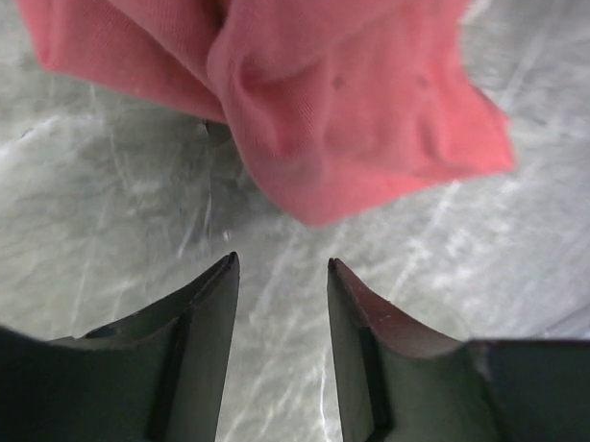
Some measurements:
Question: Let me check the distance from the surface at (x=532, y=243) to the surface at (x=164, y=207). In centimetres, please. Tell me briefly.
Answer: Around 33.3 centimeters.

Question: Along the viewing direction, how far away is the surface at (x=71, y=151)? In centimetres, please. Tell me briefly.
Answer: It's about 12.3 centimeters away.

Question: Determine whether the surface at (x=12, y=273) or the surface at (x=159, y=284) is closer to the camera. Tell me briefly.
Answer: That would be the surface at (x=12, y=273).

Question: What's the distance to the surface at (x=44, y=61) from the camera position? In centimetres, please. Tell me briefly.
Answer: Its depth is about 9.7 centimeters.

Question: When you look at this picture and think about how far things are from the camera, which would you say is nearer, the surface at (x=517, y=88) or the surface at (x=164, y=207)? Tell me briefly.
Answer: That would be the surface at (x=164, y=207).

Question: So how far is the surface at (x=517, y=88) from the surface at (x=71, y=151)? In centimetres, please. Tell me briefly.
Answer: The distance is about 23.6 centimeters.

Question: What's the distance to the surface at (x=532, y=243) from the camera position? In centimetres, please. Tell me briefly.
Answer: Approximately 34.1 centimeters.

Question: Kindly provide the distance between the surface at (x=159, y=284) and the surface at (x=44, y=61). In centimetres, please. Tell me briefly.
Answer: Looks like 9.7 centimeters.

